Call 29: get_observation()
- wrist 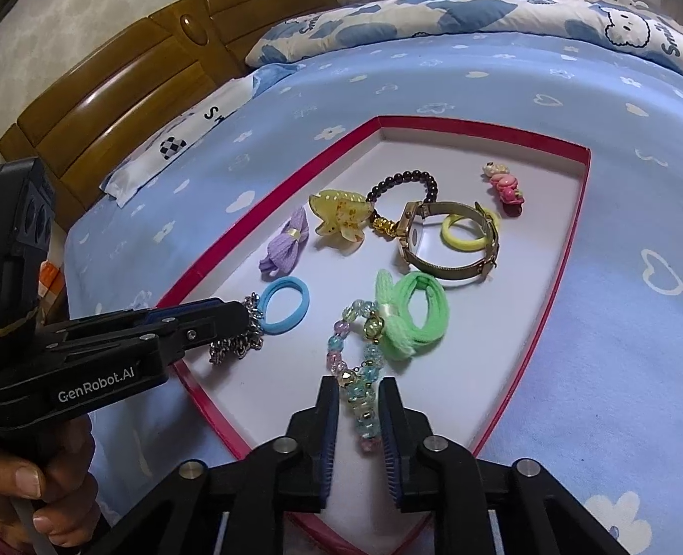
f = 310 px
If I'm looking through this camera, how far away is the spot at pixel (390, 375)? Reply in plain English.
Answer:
Somewhere near 13.8 cm.
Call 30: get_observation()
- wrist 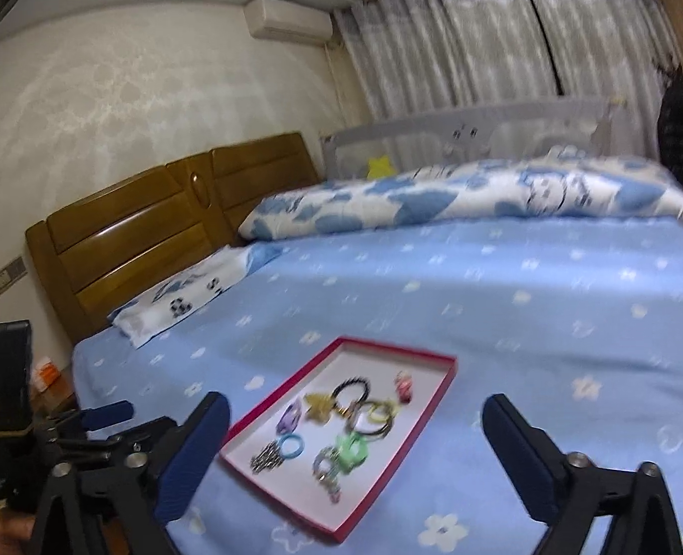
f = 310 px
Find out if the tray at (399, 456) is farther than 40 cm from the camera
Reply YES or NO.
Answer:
NO.
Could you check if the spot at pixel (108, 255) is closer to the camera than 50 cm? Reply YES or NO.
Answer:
NO.
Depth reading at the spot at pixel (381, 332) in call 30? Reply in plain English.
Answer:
55.1 cm or so.
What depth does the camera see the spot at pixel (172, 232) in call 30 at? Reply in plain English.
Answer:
127.0 cm or so.
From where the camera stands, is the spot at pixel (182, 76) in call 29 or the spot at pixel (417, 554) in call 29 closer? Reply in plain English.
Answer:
The spot at pixel (417, 554) in call 29.
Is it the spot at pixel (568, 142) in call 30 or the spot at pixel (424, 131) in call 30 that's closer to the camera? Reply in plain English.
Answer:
It's the spot at pixel (568, 142) in call 30.
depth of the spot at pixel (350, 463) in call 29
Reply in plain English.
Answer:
Roughly 11.7 cm from the viewpoint.
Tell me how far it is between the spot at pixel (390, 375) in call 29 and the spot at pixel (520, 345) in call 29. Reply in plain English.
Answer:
Around 6.4 cm.
